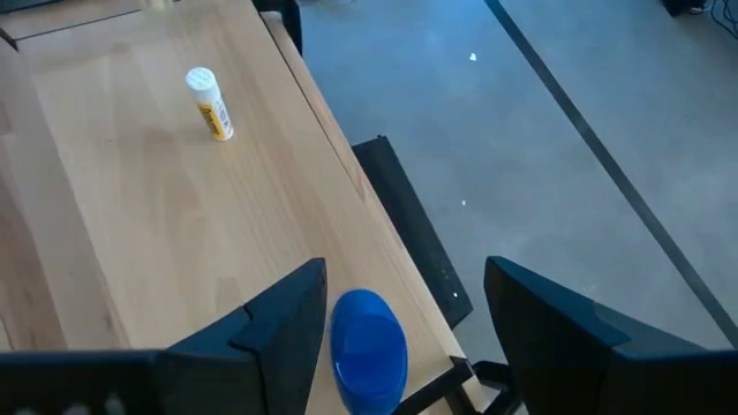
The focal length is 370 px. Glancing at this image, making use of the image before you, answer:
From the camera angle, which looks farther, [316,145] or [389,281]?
[316,145]

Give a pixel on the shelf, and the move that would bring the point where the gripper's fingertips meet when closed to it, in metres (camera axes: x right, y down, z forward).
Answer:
(151, 196), offset (-0.183, -0.028, 0.176)

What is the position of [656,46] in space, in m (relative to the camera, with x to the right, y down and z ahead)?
(1.442, -0.828, 1.893)

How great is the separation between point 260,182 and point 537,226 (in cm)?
135.3

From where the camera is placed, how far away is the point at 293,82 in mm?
338

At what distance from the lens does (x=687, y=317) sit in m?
1.449

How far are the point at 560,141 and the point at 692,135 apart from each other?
0.727m

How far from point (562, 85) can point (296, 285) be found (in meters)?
1.917

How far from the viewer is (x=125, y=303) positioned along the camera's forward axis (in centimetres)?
26.1

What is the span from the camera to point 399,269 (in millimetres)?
303

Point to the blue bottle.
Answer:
[369, 347]

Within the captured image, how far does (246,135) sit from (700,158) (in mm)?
2147

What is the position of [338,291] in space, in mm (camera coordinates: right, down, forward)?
(-28, 64, 288)

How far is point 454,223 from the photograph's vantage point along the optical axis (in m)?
1.381

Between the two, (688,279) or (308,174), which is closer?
(308,174)

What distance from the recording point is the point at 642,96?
1.770 meters

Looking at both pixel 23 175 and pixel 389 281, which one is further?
pixel 23 175

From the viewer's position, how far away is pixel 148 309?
26.2 cm

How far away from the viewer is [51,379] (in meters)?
0.035
